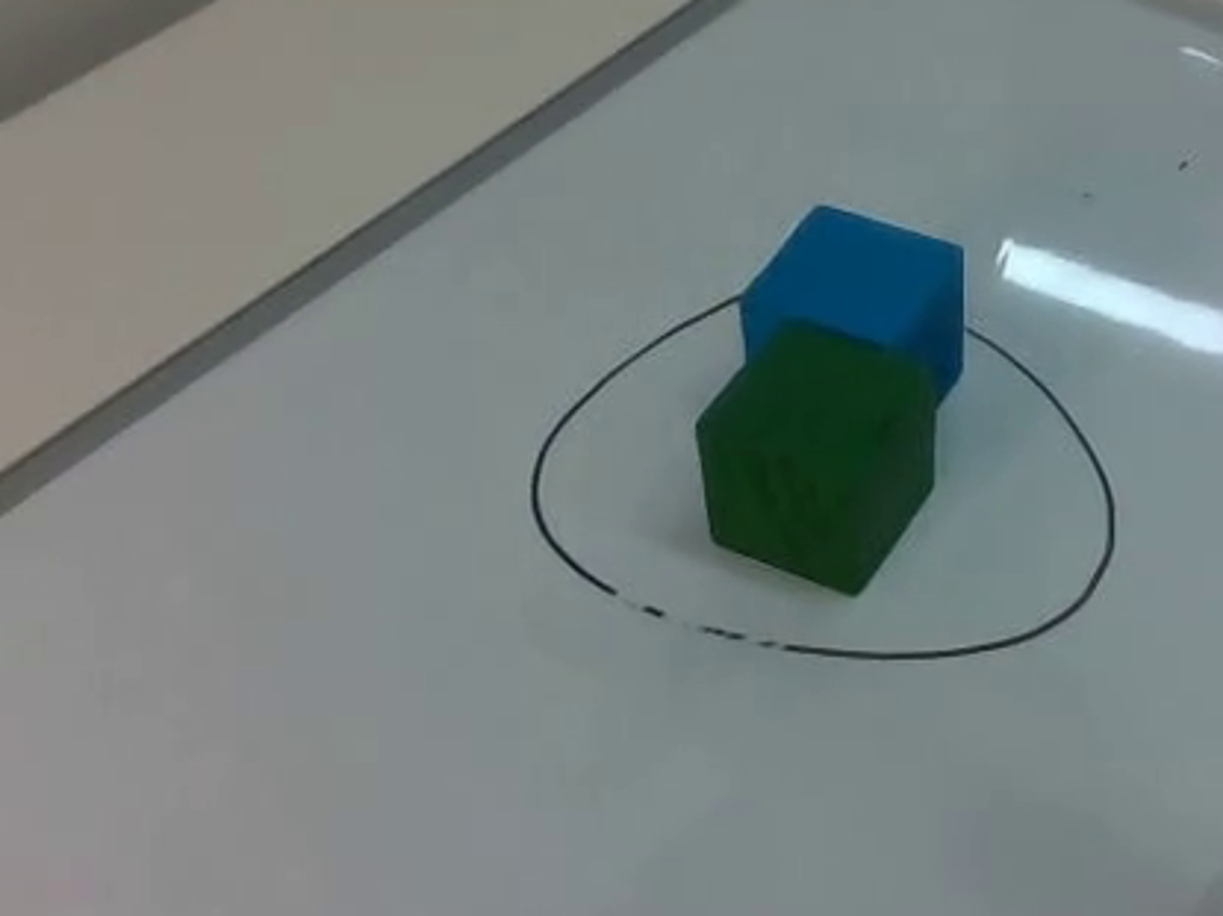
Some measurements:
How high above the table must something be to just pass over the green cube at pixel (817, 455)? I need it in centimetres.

5.8 centimetres

